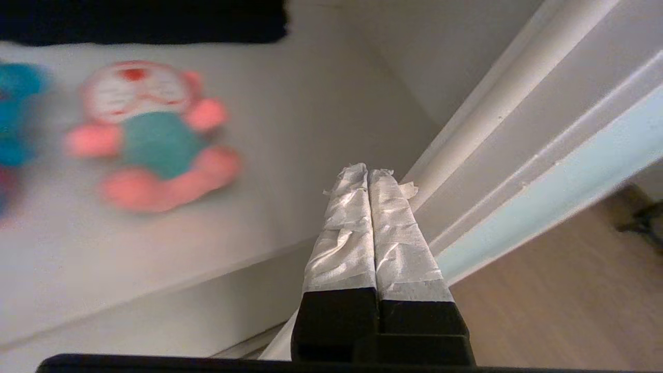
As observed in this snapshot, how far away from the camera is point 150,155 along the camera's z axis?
400 mm

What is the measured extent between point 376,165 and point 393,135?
3.55 inches

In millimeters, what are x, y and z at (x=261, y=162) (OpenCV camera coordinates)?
(-93, -39, 447)

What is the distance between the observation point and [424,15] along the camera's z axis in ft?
1.840

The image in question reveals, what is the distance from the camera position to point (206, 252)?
34.8cm

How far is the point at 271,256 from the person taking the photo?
1.208 ft

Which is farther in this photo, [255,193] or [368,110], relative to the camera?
[368,110]

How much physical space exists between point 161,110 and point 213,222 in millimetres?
188

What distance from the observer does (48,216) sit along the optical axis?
0.320 m

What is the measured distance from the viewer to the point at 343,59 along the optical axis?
662 millimetres

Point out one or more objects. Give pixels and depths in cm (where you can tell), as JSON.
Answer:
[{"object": "pink toy", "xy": [153, 137], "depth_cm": 41.8}, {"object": "blue toy", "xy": [12, 111]}, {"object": "dark cushion", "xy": [140, 20]}]

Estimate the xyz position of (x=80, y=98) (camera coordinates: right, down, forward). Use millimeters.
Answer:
(-315, -116, 416)

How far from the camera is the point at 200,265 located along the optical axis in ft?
1.108

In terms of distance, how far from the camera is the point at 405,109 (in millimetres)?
628

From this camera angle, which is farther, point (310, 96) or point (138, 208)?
point (310, 96)

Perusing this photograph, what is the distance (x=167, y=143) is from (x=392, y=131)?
1.143 ft

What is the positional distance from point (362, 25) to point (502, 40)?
332 millimetres
